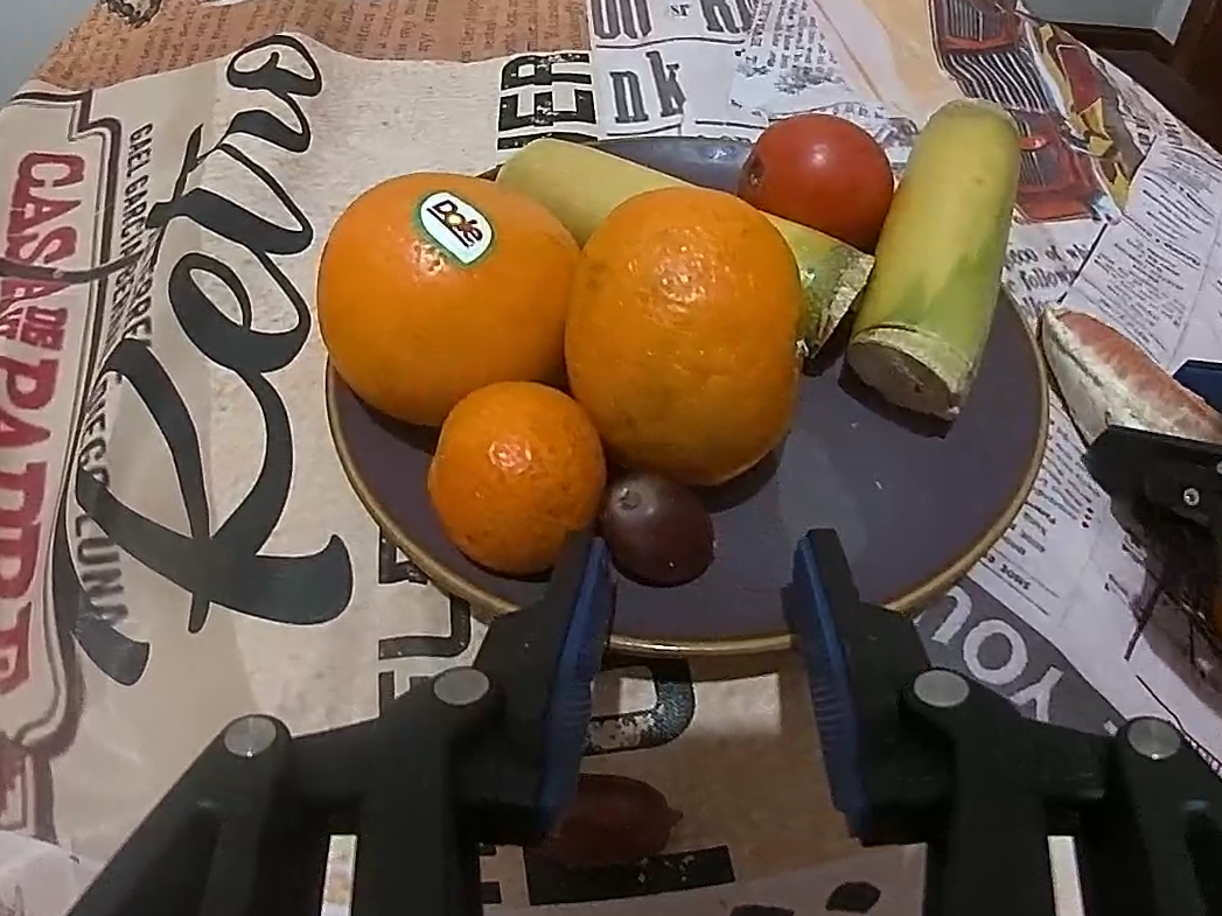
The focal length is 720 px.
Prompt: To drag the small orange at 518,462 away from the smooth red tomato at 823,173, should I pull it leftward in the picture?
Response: yes

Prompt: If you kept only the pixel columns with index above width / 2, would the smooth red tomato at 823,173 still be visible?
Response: yes

